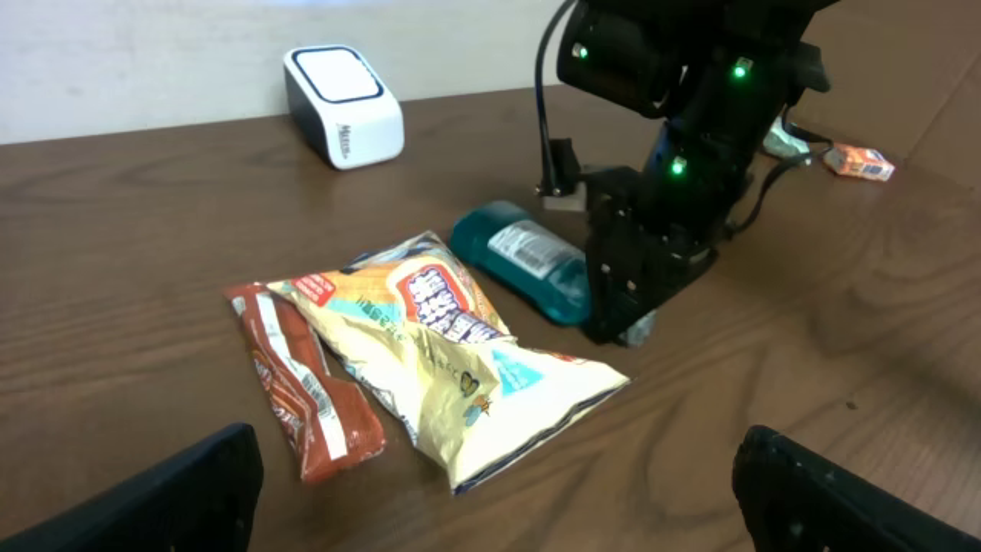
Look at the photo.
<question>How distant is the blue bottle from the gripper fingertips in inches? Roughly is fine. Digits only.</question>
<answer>12</answer>
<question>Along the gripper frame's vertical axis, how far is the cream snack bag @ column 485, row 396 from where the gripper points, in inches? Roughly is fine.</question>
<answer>down: 3</answer>
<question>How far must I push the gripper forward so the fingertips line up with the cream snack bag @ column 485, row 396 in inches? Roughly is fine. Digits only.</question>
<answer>5</answer>
